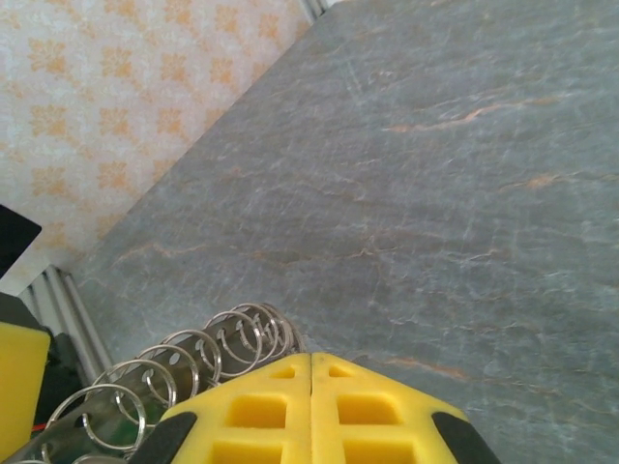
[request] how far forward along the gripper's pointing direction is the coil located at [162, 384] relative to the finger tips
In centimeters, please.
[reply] 0.8 cm
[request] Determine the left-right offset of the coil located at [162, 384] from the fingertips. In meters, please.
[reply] left: 0.044 m
